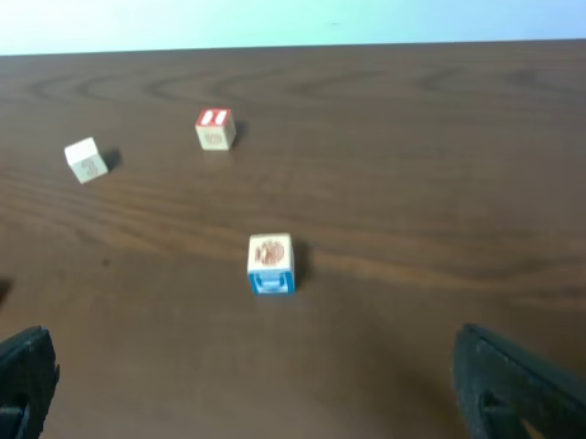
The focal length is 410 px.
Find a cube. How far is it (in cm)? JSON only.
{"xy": [269, 246], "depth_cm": 28.8}
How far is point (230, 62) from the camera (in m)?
0.539
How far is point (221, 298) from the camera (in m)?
0.300
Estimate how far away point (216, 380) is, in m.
0.261
